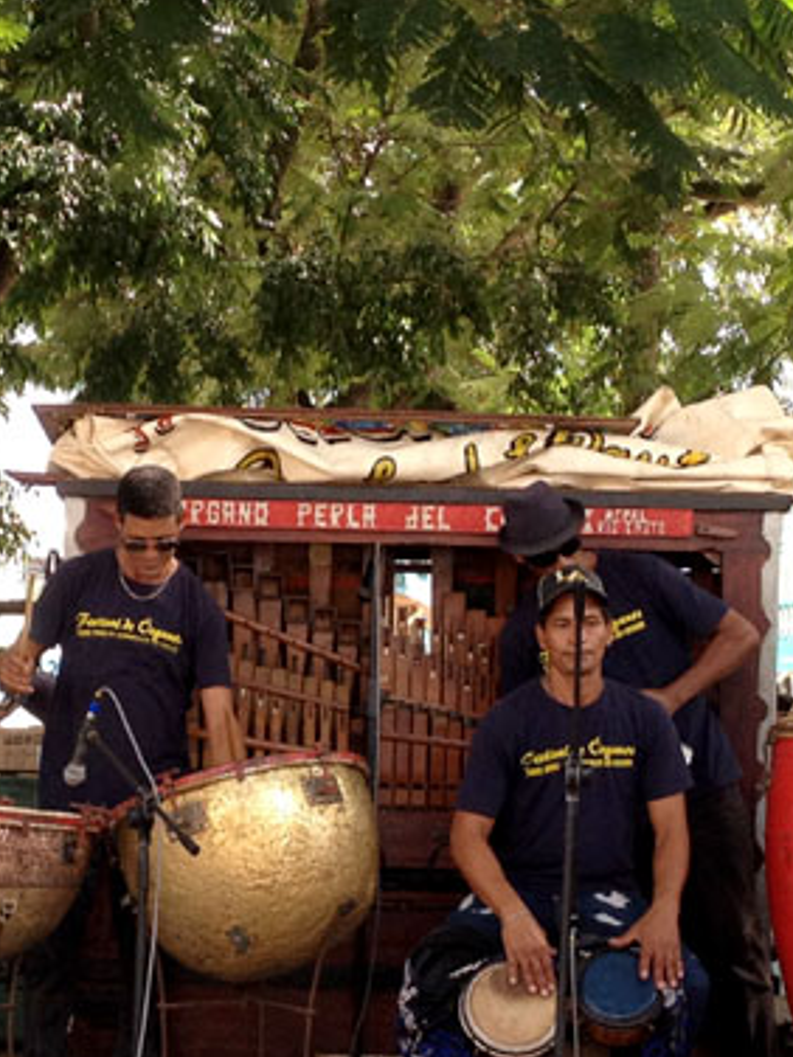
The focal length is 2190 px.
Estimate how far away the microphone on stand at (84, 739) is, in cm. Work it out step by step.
Edge pixels: (98, 700), (66, 785)
Physical size ≈ 21.8 cm
Size in pixels = sqrt((98 - 66)^2 + (785 - 700)^2) = 91 px
Distance from the camera = focal length * physical size / size in pixels = 2190 * 21.8 / 91 = 524.6 cm
